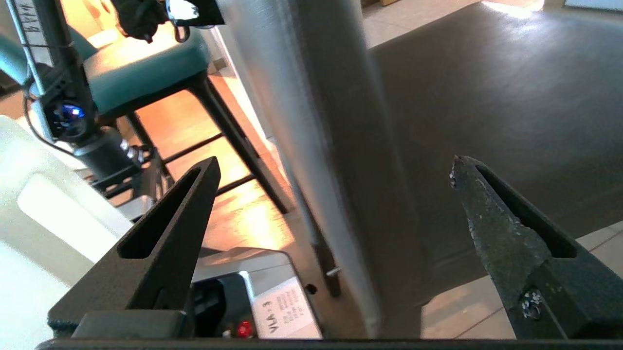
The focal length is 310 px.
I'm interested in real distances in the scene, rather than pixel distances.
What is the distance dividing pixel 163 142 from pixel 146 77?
109.0cm

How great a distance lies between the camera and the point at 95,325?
0.06 metres

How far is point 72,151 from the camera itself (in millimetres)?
572

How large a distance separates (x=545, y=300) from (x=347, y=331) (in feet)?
2.38

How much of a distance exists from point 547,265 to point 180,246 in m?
0.09

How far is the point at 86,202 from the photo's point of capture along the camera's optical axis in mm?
367

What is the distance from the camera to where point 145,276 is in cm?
6.9

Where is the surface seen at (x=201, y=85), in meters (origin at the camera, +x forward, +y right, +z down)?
(0.799, -0.283, -0.231)

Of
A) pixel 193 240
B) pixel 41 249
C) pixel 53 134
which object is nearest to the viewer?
pixel 193 240

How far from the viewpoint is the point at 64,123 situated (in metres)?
0.55

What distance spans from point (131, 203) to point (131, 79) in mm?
325

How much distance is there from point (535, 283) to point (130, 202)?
2.021 ft

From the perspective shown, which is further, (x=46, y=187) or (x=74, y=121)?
(x=74, y=121)

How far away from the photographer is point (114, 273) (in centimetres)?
7.0

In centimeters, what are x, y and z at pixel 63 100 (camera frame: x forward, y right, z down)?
(55.0, -44.1, -13.3)

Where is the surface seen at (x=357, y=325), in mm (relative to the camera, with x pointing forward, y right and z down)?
(721, 102, 346)

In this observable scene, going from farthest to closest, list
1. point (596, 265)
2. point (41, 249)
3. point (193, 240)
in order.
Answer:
point (41, 249), point (193, 240), point (596, 265)

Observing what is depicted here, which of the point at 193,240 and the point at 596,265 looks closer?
the point at 596,265

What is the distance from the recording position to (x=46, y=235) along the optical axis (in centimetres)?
29.0

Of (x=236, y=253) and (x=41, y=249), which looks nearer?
(x=41, y=249)

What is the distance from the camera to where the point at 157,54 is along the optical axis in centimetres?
70.7

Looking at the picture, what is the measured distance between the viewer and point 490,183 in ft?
0.34

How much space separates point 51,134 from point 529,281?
0.69 m
